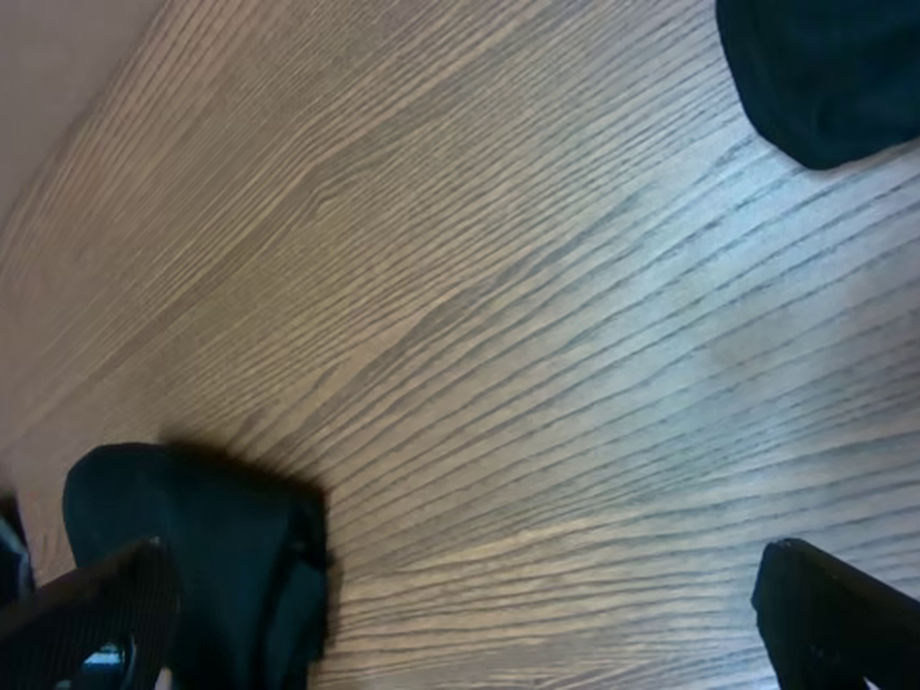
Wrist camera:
If I wanted my jaws lined up with the black garment seen at [861, 73], how far would I slide sideways?
A) right 121 millimetres B) left 121 millimetres
Answer:
A)
With 90 millimetres more along my pointing direction, would I still be short of the black garment seen at [861, 73]?
A) No B) Yes
Answer:
B)
